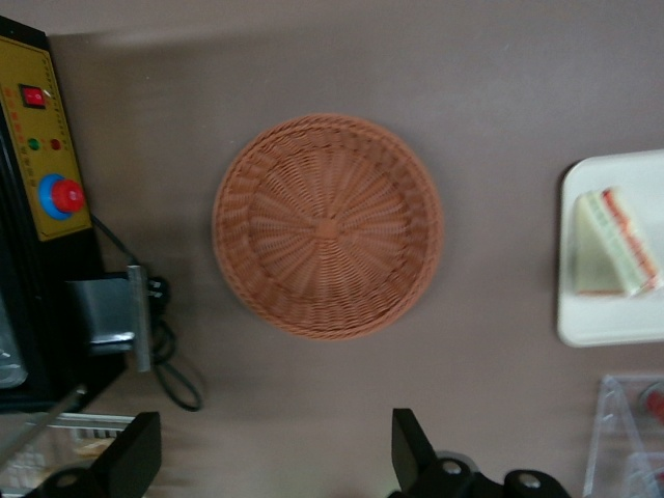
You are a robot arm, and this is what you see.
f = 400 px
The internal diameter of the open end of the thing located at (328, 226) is 27.4 centimeters.
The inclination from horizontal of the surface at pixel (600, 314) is 1°.
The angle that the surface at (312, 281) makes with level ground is 1°.
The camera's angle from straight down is 14°.
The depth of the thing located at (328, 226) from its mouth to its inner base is 4.4 centimeters.
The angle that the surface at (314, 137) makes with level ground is 60°.
